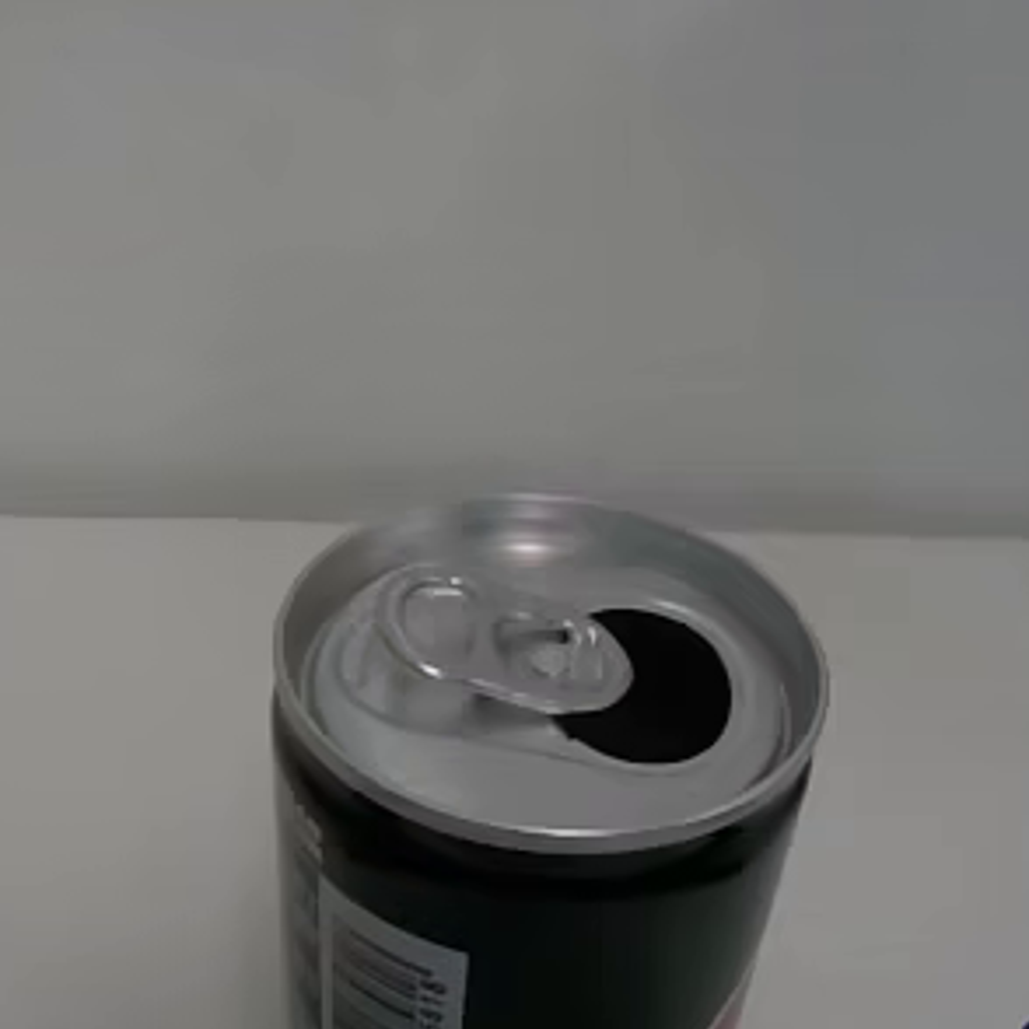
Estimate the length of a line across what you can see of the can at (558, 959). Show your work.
Actual size ≈ 4.7 cm
Opposite edges: (281, 884), (740, 1009)
Size in the image = sqrt((740 - 281)^2 + (1009 - 884)^2) = 476 px
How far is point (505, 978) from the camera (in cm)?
11.9
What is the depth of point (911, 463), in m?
0.35
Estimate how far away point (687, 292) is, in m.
0.32
